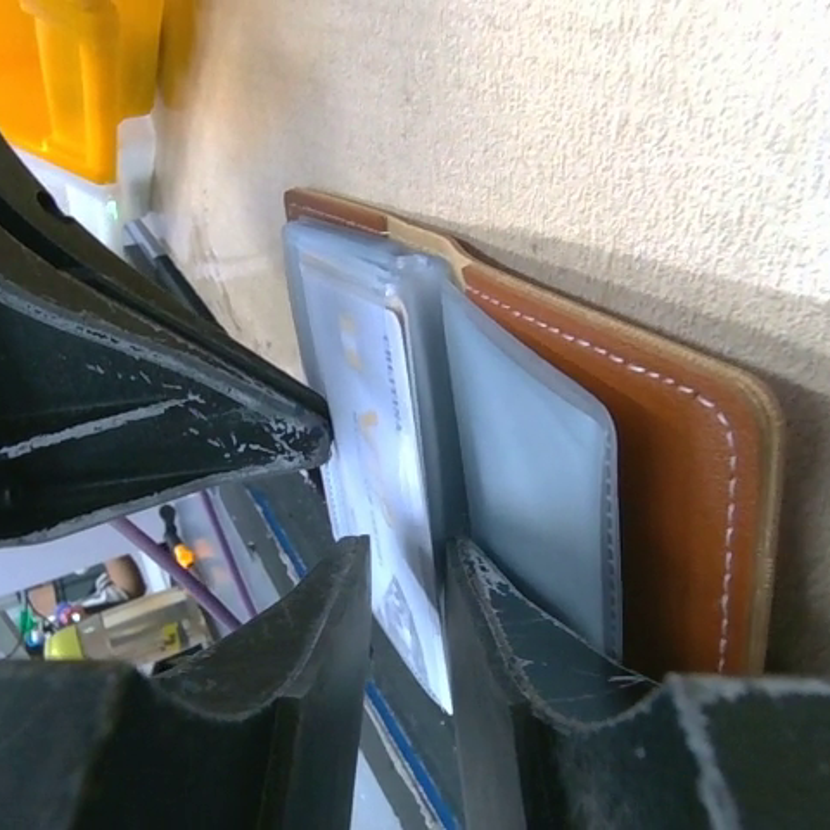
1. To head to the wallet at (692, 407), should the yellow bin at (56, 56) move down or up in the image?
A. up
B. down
B. down
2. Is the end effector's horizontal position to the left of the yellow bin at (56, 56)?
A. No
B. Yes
A. No
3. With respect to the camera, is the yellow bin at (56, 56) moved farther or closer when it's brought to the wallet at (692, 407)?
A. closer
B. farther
A. closer
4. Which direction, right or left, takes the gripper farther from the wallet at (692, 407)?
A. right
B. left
B. left
